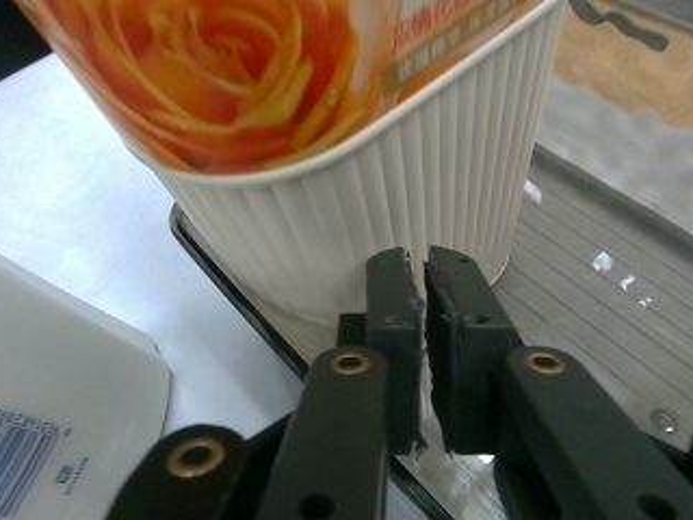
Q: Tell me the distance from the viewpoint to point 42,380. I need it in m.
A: That's 0.123 m.
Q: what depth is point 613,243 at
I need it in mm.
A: Its depth is about 184 mm.
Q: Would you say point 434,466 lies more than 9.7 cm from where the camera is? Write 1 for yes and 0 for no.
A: 1
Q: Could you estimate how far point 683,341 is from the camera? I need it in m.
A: 0.160 m from the camera.
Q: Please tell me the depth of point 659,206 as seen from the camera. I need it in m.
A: 0.185 m, roughly.
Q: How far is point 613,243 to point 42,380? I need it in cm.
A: Best guess: 19.9 cm.
